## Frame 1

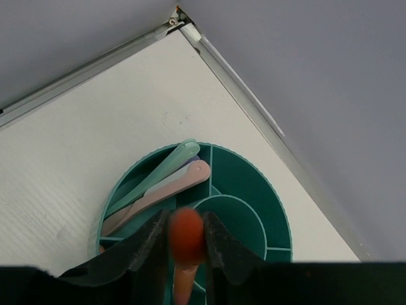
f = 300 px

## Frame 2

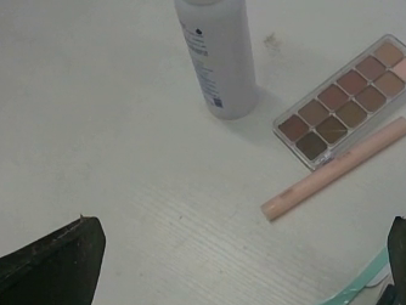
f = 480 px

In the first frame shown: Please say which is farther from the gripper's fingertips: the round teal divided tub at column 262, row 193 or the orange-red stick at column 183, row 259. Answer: the round teal divided tub
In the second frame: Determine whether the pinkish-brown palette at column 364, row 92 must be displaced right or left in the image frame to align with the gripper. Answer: left
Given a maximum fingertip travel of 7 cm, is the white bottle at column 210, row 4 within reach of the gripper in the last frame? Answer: no
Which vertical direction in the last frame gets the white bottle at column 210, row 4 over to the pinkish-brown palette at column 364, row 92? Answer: down
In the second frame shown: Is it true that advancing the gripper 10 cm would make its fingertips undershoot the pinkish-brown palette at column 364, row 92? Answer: yes
